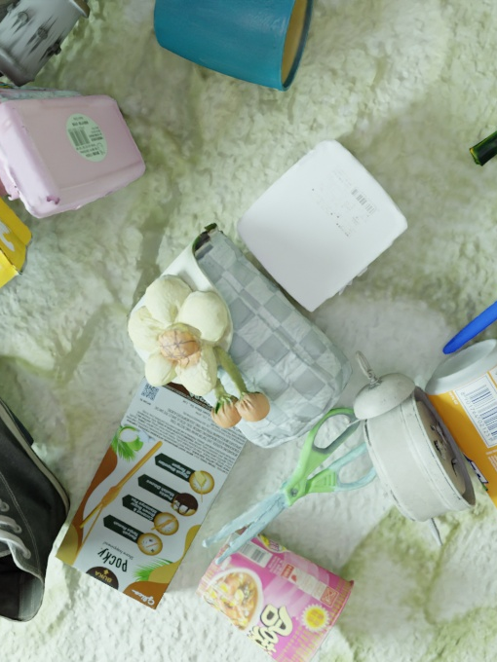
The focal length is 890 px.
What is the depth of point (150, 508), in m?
0.763
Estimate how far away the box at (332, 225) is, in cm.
71.1
